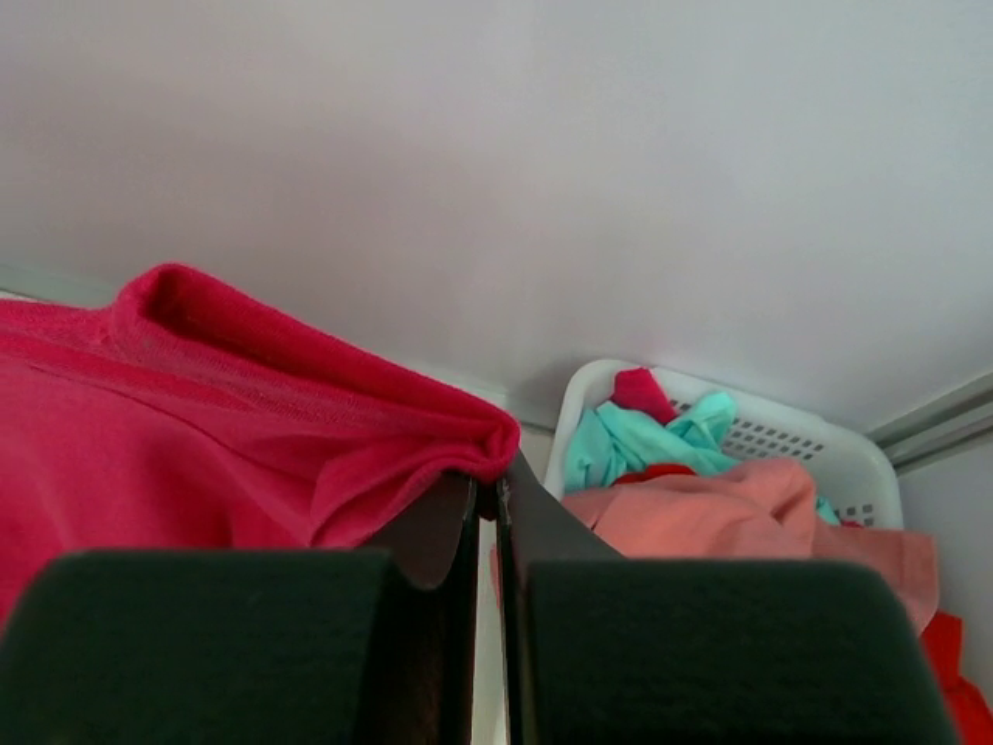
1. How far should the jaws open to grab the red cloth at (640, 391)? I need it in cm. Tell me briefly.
A grasp on the red cloth at (640, 391) requires a jaw opening of about 2.9cm.
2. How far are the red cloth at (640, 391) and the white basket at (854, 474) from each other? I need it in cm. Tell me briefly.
The straight-line distance between the red cloth at (640, 391) and the white basket at (854, 474) is 19.0cm.
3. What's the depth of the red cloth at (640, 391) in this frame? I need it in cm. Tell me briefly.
Looking through the camera, the red cloth at (640, 391) is about 44.5cm away.
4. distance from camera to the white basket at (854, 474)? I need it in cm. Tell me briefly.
Relative to the camera, the white basket at (854, 474) sits at a depth of 47.3cm.
